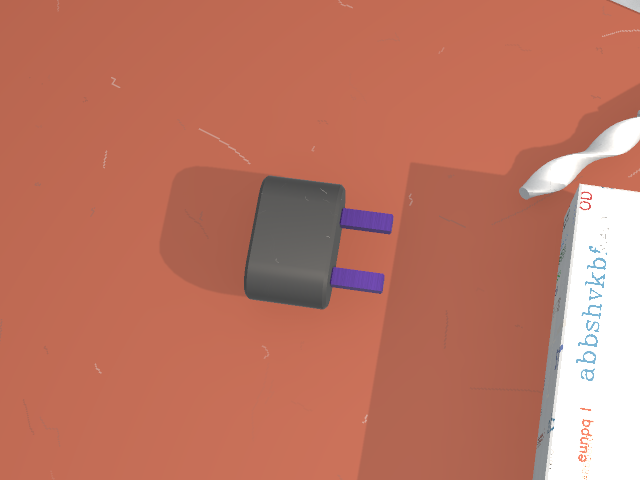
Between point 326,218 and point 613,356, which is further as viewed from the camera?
point 326,218

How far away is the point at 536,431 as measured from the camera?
362mm

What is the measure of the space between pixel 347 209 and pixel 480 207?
50 mm

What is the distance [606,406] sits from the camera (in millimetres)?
326

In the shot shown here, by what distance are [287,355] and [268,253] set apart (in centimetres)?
3.9

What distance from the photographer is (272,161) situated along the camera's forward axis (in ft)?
1.31

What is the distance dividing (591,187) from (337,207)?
0.09 metres

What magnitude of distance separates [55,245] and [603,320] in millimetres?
199

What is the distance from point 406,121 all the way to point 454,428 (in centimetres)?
11.6

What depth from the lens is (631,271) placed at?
0.34 m

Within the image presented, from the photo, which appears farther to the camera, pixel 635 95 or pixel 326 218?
pixel 635 95

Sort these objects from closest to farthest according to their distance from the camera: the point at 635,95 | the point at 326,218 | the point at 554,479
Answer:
the point at 554,479
the point at 326,218
the point at 635,95

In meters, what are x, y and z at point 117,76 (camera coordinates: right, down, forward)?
(-0.079, -0.064, 0.414)

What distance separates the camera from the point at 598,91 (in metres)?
0.40

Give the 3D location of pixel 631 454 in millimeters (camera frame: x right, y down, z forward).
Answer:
(94, 65, 322)

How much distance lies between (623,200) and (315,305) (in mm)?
109

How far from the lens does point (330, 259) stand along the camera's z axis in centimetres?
36.3

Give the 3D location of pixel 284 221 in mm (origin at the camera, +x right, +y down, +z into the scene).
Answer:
(-12, -6, 367)

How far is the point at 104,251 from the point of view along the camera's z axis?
0.39 meters

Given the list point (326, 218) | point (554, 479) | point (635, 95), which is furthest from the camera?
point (635, 95)

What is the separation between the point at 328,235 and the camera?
1.196 ft

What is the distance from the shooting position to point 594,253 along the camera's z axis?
0.34 m
